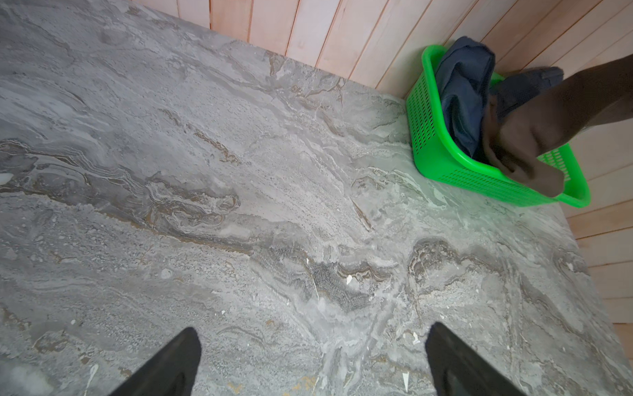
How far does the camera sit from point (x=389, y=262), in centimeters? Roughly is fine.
approx. 35 centimeters
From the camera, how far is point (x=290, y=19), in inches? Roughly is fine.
approx. 16 inches
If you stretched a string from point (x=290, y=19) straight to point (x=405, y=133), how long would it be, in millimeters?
approx. 291 millimeters
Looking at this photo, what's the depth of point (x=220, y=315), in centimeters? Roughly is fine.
approx. 24 centimeters
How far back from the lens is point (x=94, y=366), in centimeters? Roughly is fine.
approx. 19 centimeters
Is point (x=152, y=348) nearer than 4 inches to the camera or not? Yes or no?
no
